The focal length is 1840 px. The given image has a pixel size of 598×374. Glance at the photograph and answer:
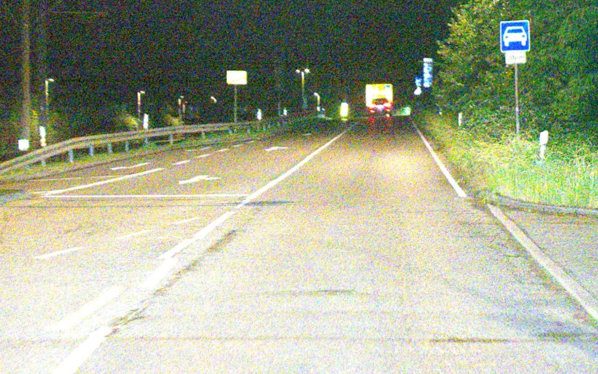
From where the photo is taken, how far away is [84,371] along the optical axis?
36.0ft

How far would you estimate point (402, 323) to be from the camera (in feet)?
45.1

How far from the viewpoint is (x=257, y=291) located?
16.2 m

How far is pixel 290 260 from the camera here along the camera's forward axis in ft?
63.4

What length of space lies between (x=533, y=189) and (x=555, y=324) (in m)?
14.6

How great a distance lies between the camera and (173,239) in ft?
73.6

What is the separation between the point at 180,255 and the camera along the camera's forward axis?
65.5 feet

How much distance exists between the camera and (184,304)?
1503cm

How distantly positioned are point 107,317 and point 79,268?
14.1 ft

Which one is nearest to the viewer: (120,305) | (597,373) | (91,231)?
(597,373)

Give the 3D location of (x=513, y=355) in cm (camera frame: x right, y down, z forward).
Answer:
(137, 107, 1183)

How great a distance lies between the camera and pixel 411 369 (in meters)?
11.2

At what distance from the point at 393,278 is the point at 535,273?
149 centimetres

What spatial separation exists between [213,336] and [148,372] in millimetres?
1989

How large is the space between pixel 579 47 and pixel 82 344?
23.8 metres

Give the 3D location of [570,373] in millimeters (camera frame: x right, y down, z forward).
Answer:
(1625, 1105, 11068)

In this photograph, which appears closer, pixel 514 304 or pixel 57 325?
pixel 57 325

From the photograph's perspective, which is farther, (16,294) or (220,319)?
(16,294)

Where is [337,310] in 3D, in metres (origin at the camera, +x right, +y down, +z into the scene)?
(0.30, 0.97, 14.59)

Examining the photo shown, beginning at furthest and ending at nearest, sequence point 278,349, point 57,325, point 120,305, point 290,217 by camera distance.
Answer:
point 290,217
point 120,305
point 57,325
point 278,349

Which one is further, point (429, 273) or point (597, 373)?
point (429, 273)

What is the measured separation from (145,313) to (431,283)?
11.4ft

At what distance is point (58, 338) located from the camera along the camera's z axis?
12.7 m
